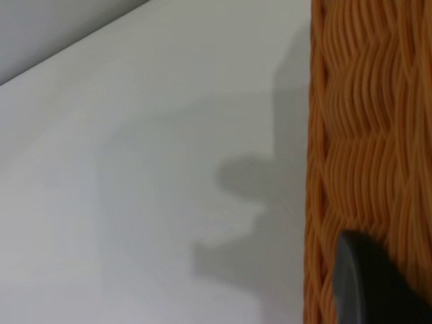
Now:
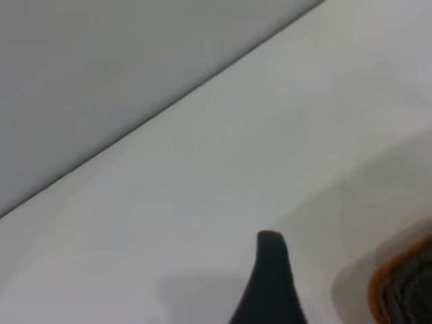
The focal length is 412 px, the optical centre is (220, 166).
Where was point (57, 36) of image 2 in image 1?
out of view
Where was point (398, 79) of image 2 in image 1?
out of view
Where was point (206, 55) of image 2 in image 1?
out of view
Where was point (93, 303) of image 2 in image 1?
[93, 233]
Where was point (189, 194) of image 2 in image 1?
[249, 99]
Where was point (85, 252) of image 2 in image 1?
[90, 160]
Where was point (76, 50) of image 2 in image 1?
out of view
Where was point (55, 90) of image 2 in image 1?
out of view
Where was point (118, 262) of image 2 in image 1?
[133, 183]
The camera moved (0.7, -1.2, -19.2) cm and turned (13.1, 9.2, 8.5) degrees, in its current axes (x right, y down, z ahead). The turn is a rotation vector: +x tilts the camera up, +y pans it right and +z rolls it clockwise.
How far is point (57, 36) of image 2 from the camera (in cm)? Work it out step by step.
Match in image 1: out of view, so can't triangulate
Estimated depth ≈ 41.7 cm
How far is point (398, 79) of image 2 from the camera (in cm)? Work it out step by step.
Match in image 1: out of view, so can't triangulate
Estimated depth ≈ 58.2 cm
